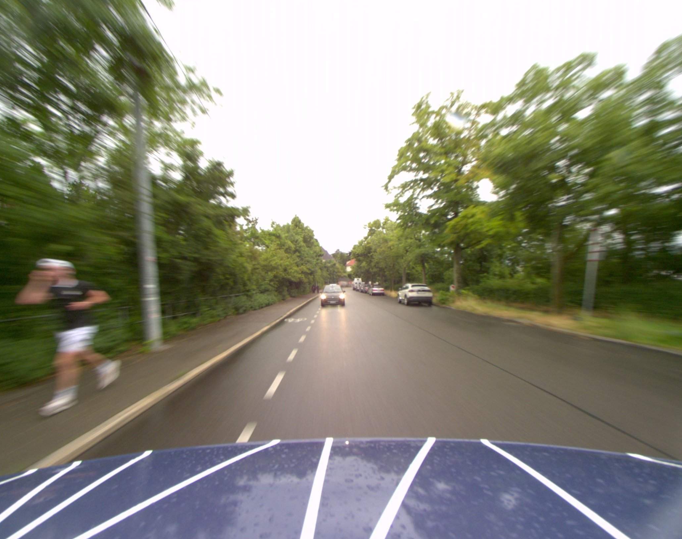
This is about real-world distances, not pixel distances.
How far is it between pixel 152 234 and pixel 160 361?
3199mm

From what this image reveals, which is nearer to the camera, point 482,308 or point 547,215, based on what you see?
point 547,215

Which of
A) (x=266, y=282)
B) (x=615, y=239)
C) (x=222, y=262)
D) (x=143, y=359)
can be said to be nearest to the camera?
(x=143, y=359)

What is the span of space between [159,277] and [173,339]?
6.37ft

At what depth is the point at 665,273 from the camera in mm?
11773

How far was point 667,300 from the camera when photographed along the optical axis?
1053cm

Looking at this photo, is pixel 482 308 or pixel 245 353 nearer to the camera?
pixel 245 353

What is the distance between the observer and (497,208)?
11.6 meters

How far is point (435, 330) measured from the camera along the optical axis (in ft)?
34.0

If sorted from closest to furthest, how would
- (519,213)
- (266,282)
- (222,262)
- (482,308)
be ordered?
(222,262) < (519,213) < (482,308) < (266,282)

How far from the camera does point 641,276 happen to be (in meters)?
14.2

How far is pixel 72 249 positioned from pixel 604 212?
12085 mm

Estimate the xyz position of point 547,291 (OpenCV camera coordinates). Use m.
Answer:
(10.73, 1.21, 16.22)

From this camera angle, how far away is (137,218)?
6229mm

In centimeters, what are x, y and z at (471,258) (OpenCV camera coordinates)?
(1131, -92, 2701)

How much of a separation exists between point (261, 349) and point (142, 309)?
3176 mm

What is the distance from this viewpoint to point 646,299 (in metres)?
11.2

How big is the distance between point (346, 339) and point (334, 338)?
0.45m

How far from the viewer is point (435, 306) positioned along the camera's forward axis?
20409mm

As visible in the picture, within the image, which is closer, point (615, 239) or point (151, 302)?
point (151, 302)

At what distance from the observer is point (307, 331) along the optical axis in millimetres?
10582

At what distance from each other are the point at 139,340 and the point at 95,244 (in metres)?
2.74

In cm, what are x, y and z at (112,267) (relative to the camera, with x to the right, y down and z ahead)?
(-553, -3, 706)
